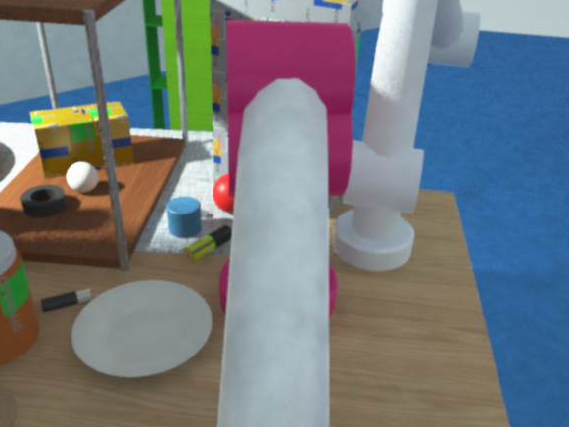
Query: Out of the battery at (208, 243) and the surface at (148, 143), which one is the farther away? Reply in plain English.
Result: Comparing the surface at (148, 143) and the battery at (208, 243), the more distant object is the surface at (148, 143).
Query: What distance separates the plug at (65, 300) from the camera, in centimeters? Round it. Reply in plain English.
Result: The estimated depth of the plug at (65, 300) from the camera is 62 cm.
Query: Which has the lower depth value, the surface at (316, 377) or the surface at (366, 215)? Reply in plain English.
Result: Between the surface at (366, 215) and the surface at (316, 377), the nearer to the camera turns out to be the surface at (316, 377).
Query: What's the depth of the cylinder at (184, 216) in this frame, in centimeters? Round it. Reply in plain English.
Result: The depth at the cylinder at (184, 216) is 73 cm.
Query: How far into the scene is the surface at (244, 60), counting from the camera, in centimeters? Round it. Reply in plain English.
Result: The surface at (244, 60) is at a depth of 48 cm.
